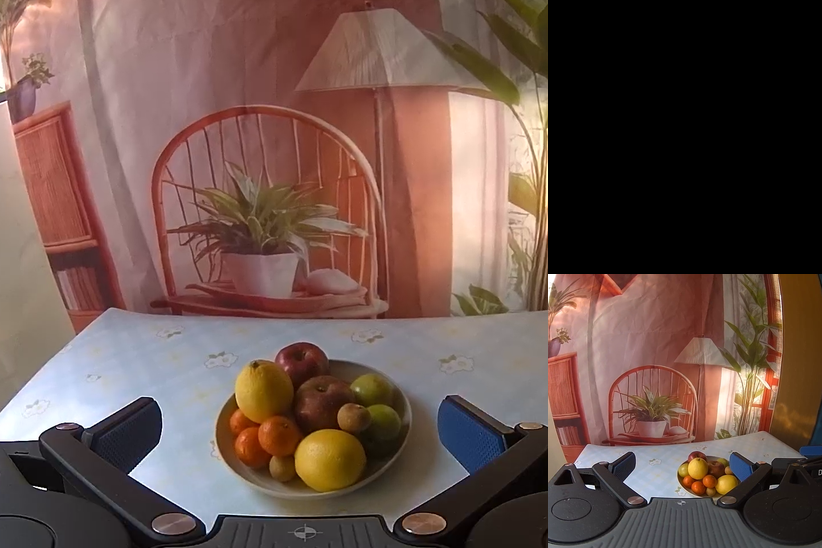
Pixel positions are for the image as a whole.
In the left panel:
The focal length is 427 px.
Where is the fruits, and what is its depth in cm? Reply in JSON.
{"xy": [314, 415], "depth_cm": 37.4}
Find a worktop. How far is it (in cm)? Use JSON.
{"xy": [519, 375], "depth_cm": 45.0}
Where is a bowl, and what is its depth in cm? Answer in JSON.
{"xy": [379, 466], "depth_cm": 35.5}
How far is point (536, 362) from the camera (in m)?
0.463
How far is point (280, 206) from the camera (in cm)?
67.4
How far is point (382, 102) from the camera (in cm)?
56.3
